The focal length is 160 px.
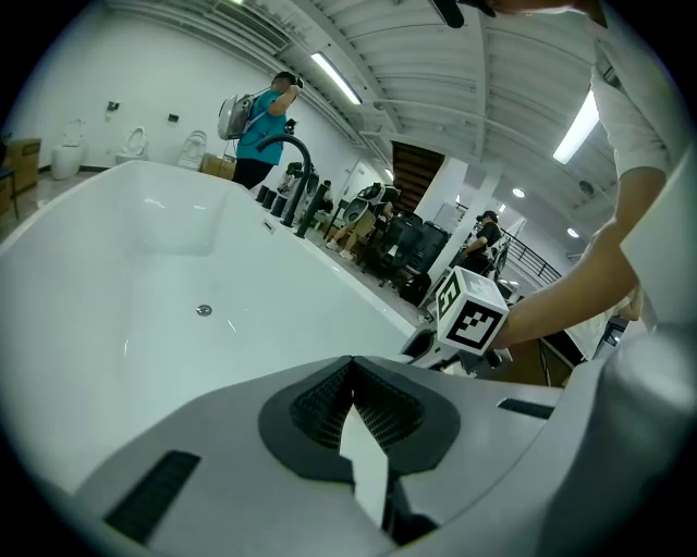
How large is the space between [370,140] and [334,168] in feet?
3.719

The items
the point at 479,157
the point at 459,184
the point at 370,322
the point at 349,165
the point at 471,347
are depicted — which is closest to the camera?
the point at 471,347

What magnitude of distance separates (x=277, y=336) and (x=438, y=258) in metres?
2.649

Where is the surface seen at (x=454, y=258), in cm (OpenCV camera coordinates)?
(167.3, -29.9, 233.4)

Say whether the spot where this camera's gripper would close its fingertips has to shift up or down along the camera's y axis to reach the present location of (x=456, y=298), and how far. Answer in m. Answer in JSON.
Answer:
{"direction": "up", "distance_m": 0.029}

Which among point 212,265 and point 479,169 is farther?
point 479,169

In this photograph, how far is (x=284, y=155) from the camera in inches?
109.93

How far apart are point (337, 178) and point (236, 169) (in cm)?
345.3

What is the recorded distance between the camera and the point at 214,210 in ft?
2.620

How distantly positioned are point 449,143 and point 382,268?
253.1 cm

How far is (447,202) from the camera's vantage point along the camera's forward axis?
361.4 cm

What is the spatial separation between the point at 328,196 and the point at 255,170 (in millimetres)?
3076

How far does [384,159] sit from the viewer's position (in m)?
3.962

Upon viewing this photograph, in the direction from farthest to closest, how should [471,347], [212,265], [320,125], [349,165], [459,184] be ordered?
[349,165] > [459,184] > [320,125] > [212,265] > [471,347]

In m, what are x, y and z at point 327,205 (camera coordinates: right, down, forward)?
(-0.571, -1.923, 4.141)

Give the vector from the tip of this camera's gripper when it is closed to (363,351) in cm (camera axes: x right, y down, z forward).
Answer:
(2.5, 12.0, 25.1)

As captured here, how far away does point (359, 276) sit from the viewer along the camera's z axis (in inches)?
96.72

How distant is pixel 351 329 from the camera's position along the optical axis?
1.243ft

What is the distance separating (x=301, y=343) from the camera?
17.94 inches

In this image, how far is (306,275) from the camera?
457mm

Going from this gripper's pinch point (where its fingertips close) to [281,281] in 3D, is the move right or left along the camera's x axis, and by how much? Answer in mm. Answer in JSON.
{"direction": "left", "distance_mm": 225}

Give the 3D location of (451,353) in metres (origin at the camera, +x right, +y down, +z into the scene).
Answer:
(0.140, 0.104, 0.192)

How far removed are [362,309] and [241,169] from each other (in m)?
1.627

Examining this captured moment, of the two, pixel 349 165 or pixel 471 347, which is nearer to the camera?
pixel 471 347

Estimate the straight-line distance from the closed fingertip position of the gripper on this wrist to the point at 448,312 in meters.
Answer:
0.131

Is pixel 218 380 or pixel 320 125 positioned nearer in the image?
pixel 218 380

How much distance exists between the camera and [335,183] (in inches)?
163.52
